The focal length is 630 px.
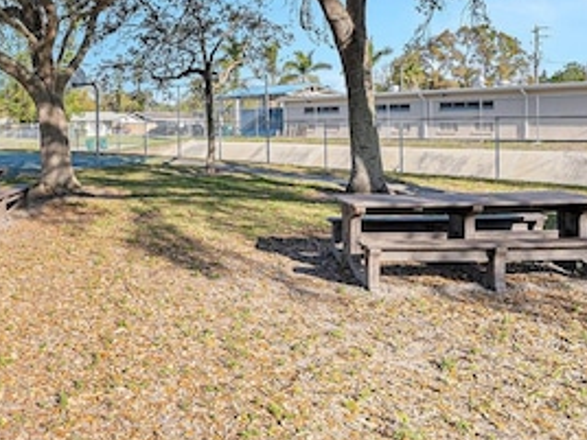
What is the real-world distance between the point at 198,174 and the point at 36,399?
13.4m

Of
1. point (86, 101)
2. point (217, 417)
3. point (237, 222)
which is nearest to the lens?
point (217, 417)

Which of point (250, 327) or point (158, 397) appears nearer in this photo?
point (158, 397)

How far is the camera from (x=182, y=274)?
624 cm

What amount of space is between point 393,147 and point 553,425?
65.5 ft

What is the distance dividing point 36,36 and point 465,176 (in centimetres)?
1165

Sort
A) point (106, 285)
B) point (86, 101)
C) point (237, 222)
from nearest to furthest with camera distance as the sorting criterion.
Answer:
point (106, 285), point (237, 222), point (86, 101)

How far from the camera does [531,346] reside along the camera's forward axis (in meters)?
4.87

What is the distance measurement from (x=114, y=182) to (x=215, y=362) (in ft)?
33.9

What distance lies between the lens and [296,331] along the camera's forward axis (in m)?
4.85

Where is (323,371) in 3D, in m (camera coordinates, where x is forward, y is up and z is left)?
(4.20, -0.91, -0.13)

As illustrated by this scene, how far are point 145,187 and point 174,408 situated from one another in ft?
32.4

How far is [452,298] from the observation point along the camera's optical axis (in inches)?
231

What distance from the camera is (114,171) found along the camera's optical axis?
55.1 feet

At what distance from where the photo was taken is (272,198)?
11.8 m

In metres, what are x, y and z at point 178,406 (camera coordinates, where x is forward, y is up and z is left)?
(3.62, -1.03, 0.66)

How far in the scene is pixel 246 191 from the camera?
41.4 feet

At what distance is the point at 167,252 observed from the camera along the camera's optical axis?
23.2 feet

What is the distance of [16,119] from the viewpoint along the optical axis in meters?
54.2

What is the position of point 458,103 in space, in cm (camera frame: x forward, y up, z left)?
(3582, 635, -836)

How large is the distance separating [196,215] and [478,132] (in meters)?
25.9

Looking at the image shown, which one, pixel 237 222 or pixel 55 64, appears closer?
pixel 237 222

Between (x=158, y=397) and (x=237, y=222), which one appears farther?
(x=237, y=222)
